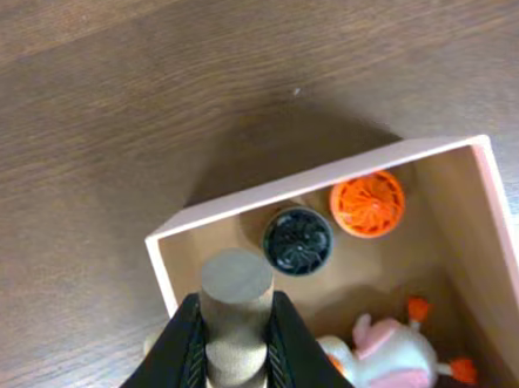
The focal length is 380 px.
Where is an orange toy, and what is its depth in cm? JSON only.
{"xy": [369, 196], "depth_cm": 26.9}
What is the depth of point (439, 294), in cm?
29.8
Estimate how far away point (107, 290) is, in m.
0.31
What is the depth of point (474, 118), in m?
0.29
